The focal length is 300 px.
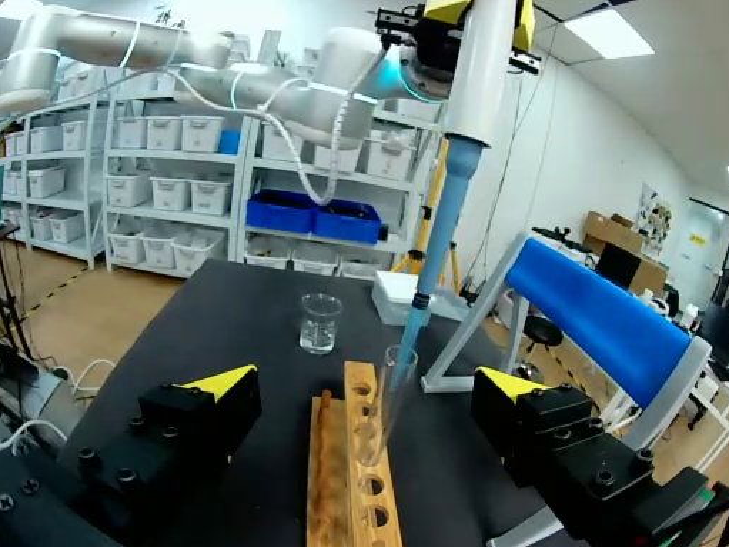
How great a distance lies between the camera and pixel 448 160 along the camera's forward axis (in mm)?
129

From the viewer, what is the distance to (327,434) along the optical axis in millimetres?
314

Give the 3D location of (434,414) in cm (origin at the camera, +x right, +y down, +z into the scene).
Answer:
(10.0, 20.5, 39.5)

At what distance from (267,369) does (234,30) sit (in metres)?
2.605

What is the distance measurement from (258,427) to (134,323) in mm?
1671

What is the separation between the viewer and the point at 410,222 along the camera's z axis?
7.596 feet

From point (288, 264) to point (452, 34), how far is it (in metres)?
1.999

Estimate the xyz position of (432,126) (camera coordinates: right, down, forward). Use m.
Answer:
(0.425, -0.914, 1.686)

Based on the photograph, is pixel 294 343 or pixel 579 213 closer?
pixel 294 343

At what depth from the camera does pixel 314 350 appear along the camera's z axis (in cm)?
47.8

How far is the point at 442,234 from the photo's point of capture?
0.141 m

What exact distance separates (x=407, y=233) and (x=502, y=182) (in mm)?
1027

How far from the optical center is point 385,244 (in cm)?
197.6

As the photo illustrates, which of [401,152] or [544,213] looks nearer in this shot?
[401,152]

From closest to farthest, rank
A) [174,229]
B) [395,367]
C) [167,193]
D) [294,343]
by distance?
1. [395,367]
2. [294,343]
3. [167,193]
4. [174,229]

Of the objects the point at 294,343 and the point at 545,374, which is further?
the point at 545,374

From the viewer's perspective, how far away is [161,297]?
172.5 centimetres

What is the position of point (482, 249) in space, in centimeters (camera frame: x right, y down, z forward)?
(109.4, -22.1, 263.2)

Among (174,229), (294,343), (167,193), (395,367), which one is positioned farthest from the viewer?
(174,229)

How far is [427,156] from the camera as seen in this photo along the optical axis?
207.1cm

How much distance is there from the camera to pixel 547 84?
2075mm

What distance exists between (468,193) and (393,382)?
251.3 cm

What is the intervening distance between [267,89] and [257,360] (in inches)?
16.90
